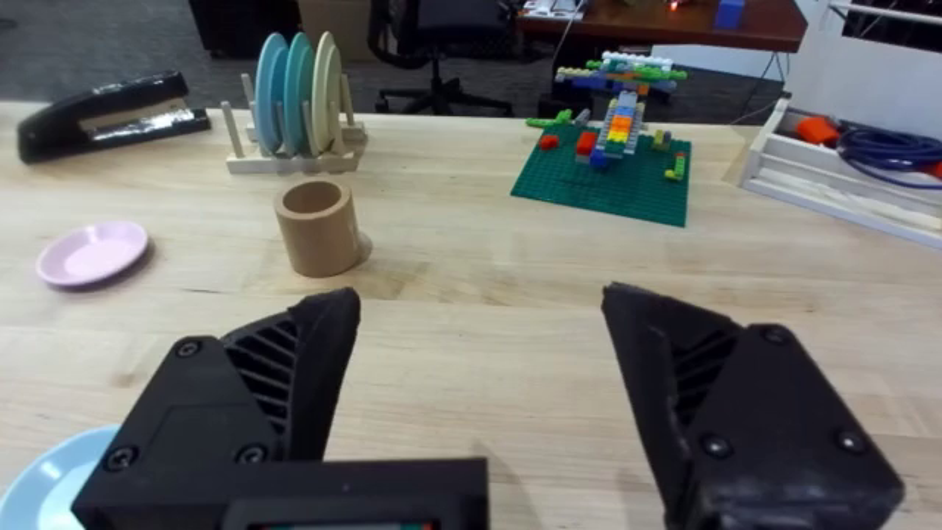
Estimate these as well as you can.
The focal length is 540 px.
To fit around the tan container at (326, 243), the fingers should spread 2.2 inches.
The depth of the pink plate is 17.4 inches.
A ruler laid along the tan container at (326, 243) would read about 3.1 inches.
